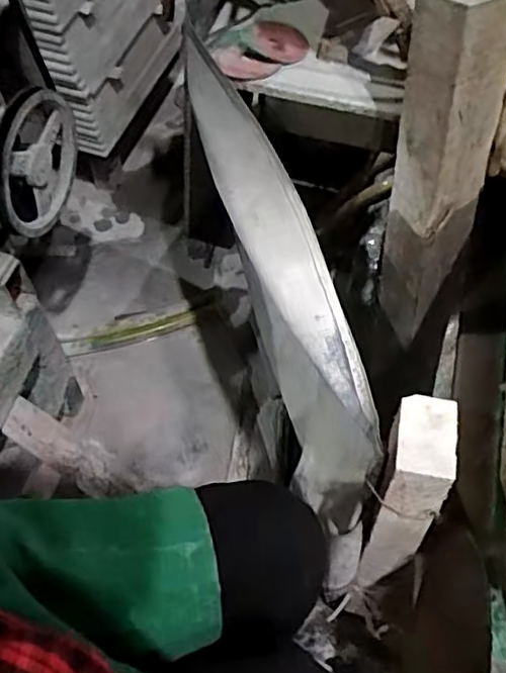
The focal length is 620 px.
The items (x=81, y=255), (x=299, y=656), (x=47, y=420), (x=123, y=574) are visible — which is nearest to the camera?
(x=299, y=656)

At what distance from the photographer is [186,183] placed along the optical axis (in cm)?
141.8

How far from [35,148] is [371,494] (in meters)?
0.62

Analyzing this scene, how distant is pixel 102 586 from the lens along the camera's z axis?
443 mm

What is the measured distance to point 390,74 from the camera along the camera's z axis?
2.663 feet

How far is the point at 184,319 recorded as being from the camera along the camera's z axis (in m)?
1.34

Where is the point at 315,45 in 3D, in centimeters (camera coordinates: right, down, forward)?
(8.3, -38.6, 82.3)

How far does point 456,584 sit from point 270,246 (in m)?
0.42

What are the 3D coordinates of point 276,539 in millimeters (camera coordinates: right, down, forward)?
(19, 167, 512)

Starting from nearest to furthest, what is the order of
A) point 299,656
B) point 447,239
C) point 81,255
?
point 299,656
point 447,239
point 81,255

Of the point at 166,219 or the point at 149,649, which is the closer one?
the point at 149,649

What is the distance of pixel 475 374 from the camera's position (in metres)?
0.86

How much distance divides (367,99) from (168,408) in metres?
0.75

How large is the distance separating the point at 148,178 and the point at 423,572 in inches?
44.05

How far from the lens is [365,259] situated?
4.257 ft

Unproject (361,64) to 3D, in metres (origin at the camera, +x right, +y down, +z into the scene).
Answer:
(0.141, -0.354, 0.805)

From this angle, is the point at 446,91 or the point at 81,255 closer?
the point at 446,91

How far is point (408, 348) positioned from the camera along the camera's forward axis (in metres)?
0.96

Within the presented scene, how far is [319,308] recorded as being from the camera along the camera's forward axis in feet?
2.21

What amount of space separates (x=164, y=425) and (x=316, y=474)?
59.4cm

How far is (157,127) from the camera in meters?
1.55

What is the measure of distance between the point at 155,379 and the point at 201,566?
862mm

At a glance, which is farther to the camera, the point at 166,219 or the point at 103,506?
the point at 166,219
